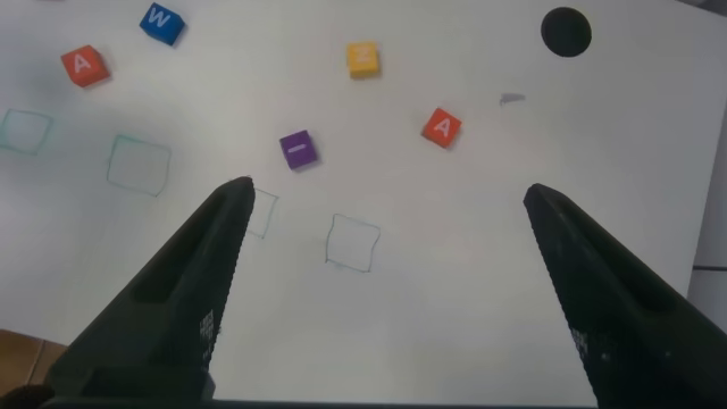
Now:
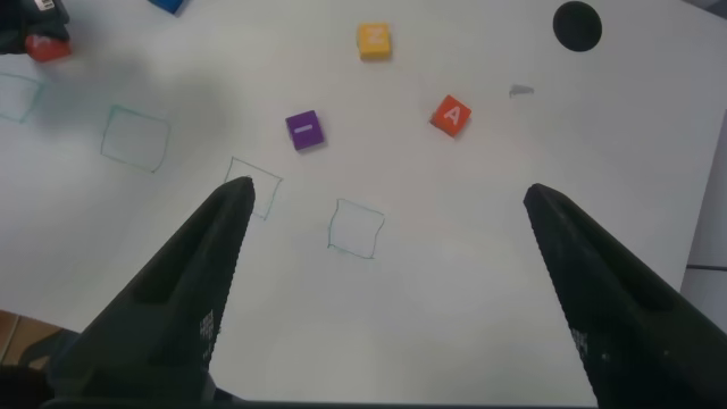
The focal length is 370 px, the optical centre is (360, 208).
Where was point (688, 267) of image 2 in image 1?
[695, 268]
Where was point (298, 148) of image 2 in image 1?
[292, 167]
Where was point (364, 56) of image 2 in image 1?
[353, 74]
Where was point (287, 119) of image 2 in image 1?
[281, 140]
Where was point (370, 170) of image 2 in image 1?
[364, 185]
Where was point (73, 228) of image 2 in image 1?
[83, 253]
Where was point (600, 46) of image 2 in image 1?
[590, 50]
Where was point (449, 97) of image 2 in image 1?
[438, 109]
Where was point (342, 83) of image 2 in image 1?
[333, 101]
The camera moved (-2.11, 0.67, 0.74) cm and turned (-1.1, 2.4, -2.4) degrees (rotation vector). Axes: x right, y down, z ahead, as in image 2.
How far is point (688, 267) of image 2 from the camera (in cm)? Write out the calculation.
Match in image 1: (695, 268)
Lens distortion: small
Corrected for the turn = (695, 268) rotated by (1.1, -2.4, 2.4) degrees = (664, 272)
Shift in x = 664 - 688 = -24 px
Pixels from centre = 664 - 360 = 304 px
Depth = (focal length * move right - pixels from centre * move ahead) / shift = (370 * (-2.11) - 304 * 0.74) / (-24) = (-780.7 - 224.96) / (-24) = -1005.66 / (-24) = 41.9 cm
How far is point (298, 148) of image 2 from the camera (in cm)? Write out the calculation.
Match in image 1: (292, 167)
Lens distortion: small
Corrected for the turn = (292, 167) rotated by (1.1, -2.4, 2.4) degrees = (278, 156)
Shift in x = 278 - 298 = -20 px
Pixels from centre = 278 - 360 = -82 px
Depth = (focal length * move right - pixels from centre * move ahead) / shift = (370 * (-2.11) - (-82) * 0.74) / (-20) = (-780.7 - (-60.68)) / (-20) = -720.02 / (-20) = 36.0 cm
